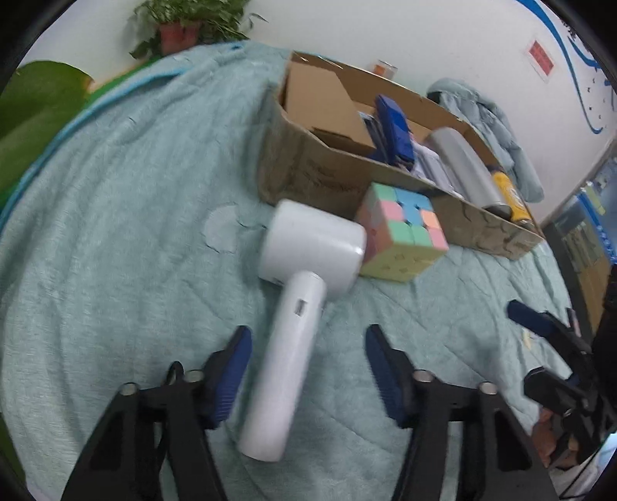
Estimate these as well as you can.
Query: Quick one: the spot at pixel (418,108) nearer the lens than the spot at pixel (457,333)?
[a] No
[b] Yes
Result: a
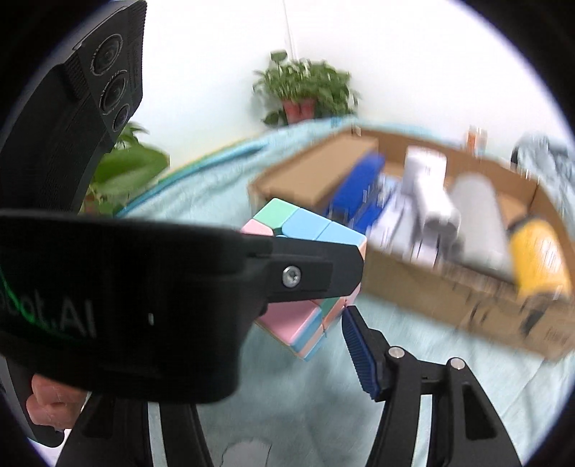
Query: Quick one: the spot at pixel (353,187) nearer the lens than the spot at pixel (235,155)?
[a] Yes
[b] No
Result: a
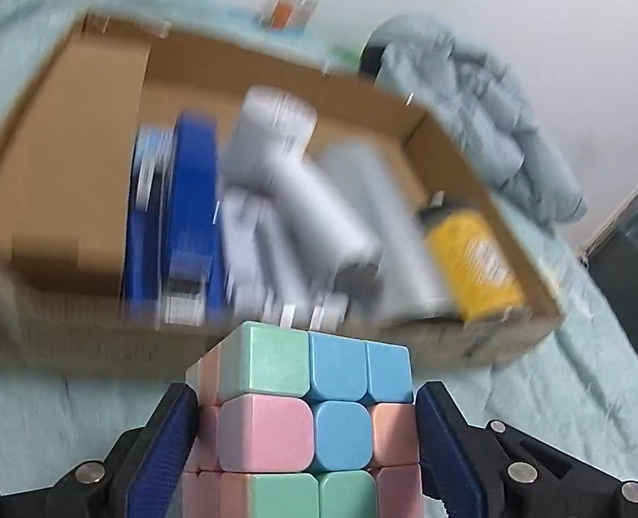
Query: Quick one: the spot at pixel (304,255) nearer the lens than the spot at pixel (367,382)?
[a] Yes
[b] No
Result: b
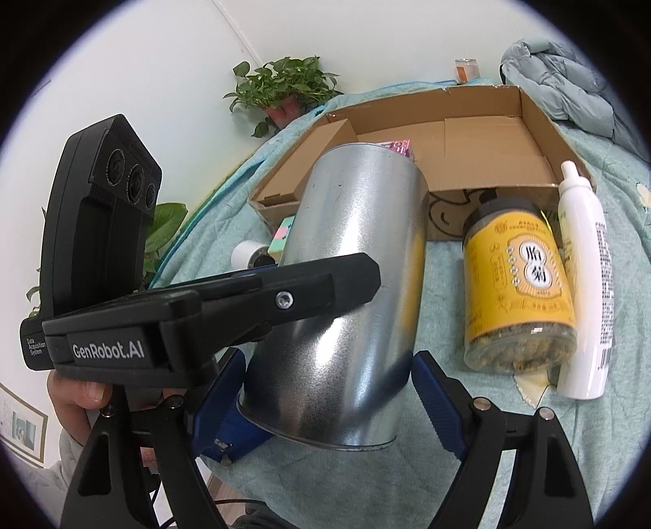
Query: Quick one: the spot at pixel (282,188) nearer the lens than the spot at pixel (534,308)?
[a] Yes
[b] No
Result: b
